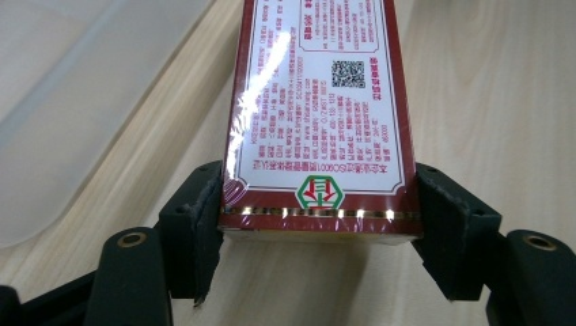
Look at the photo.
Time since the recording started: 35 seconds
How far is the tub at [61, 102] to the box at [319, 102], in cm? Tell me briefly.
Close to 12.6 centimeters.

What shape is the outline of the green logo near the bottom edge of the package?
A hexagon.

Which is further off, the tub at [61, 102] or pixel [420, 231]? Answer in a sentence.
The tub at [61, 102] sits farther back.

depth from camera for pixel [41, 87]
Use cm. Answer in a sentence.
That's 13.8 centimeters.

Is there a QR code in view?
Yes, there is.

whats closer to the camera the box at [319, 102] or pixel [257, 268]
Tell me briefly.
The box at [319, 102], I think.

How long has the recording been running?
35 seconds.

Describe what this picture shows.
A black two-fingered gripper is around a shiny dark red and white box with printed text, above a light wood-look surface with a clear plastic container at the left.

